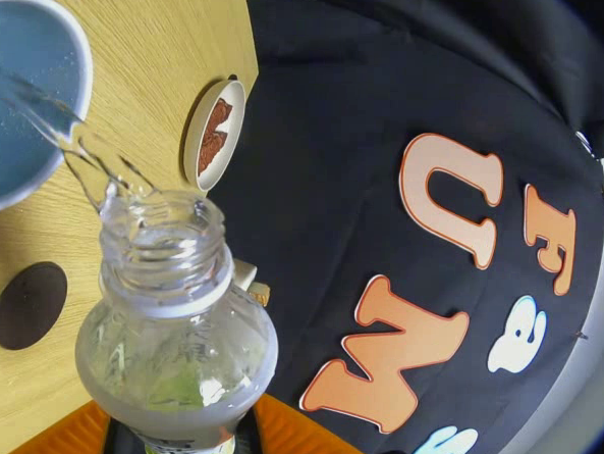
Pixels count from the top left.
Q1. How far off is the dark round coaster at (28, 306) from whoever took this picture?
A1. 24.6 cm

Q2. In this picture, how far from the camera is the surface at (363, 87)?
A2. 80.3 cm

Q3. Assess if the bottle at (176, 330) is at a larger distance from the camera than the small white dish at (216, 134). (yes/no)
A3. No

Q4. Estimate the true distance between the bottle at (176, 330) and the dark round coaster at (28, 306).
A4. 30.2 cm

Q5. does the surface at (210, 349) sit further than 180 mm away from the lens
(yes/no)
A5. No

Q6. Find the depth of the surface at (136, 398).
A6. 7.1 cm

